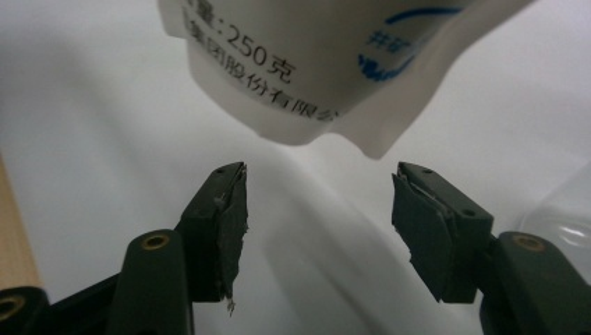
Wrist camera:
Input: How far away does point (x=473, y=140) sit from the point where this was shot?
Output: 5.8 in
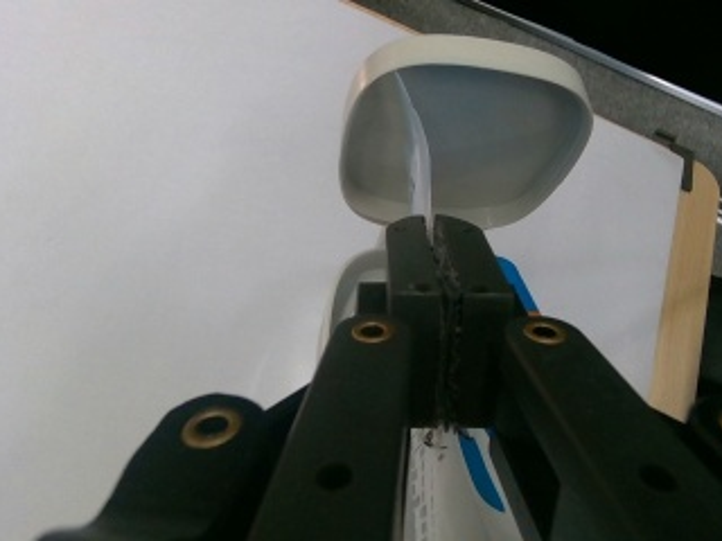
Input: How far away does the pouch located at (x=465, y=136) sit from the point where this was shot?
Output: 5.8 in
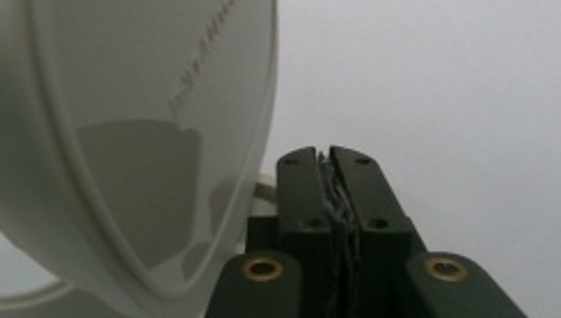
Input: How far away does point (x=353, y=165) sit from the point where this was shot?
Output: 4.3 in
